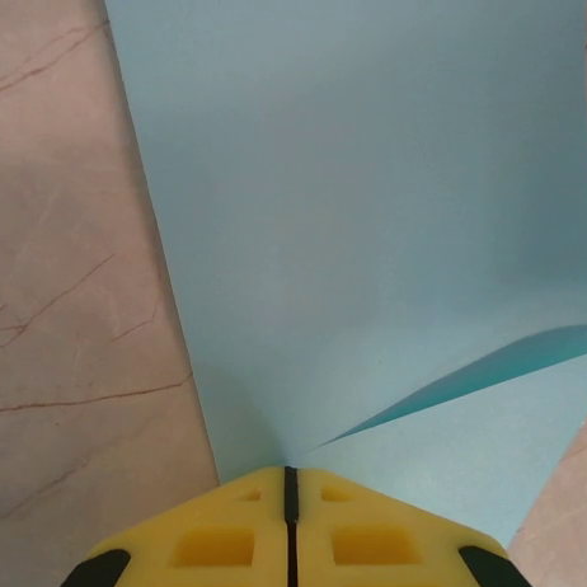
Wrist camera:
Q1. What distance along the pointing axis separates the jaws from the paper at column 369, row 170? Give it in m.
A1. To be level with the paper at column 369, row 170, the gripper must still advance 0.024 m.

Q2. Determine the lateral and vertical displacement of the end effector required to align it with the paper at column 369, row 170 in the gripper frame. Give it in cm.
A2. Aligning the claw with the paper at column 369, row 170 in the gripper frame takes 1.4 cm right and 5.5 cm up.

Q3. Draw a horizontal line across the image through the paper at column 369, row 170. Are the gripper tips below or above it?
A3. In the image, the gripper tips are below the paper at column 369, row 170.

